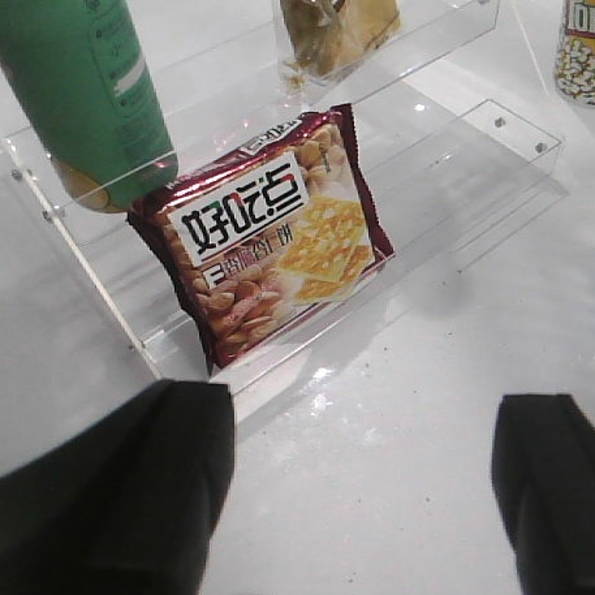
1. In normalised coordinates running from -1 at the left edge to +1 at the right edge, is the green bottle near (69, 55)'s horizontal coordinate positive or negative?
negative
2. Sweeping a ruler's edge top-to-bottom across the picture, which object does it meet first, the green bottle near (69, 55) or the maroon-edged cracker packet near (263, 237)?
the green bottle
3. Does moving the green bottle near (69, 55) leftward, as the camera sees it, eat into the gap between it and the maroon-edged cracker packet near (263, 237)?
no
